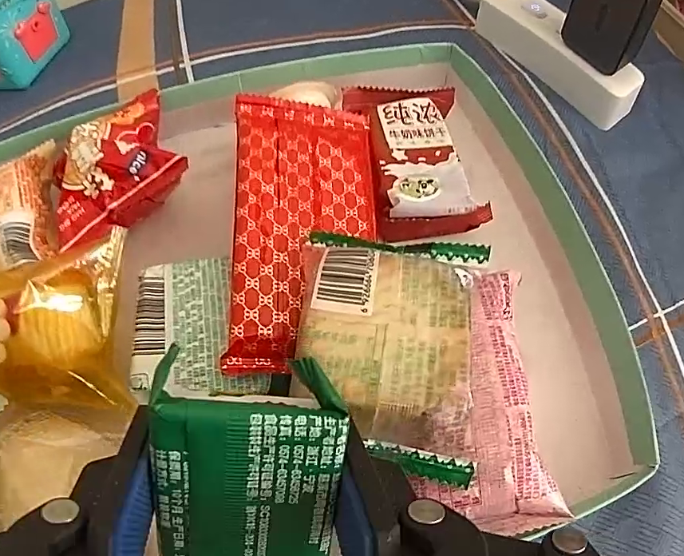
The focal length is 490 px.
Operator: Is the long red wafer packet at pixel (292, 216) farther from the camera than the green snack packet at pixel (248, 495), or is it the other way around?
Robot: long red wafer packet
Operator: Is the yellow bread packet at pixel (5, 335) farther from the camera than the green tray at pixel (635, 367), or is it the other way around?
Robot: green tray
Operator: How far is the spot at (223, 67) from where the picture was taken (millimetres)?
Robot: 273
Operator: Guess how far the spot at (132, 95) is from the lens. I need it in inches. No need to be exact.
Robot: 10
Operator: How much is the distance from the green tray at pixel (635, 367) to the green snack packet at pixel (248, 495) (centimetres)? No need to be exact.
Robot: 15
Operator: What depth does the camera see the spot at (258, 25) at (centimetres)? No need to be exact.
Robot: 30
